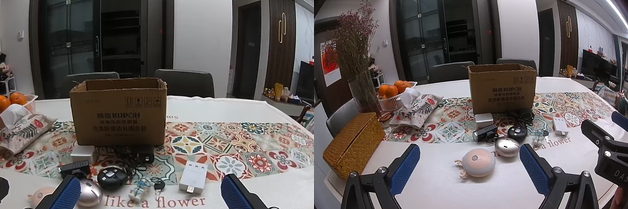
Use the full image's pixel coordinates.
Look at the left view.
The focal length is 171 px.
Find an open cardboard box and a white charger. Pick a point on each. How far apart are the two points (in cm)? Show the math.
Open cardboard box: at (120, 113), depth ≈ 39.3 cm
White charger: at (193, 176), depth ≈ 31.7 cm
Offset across the image ≈ 20.0 cm
Depth offset = 39.3 - 31.7 = 7.6 cm
Total distance = √(offset across the image² + depth offset²) = √(20.0² + 7.6²) = 21.4 cm
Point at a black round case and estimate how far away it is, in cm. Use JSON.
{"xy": [112, 178], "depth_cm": 29.9}
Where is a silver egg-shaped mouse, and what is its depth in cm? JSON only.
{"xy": [90, 194], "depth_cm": 25.8}
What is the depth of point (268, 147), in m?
0.423
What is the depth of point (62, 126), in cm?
54.2
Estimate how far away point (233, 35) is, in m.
3.010
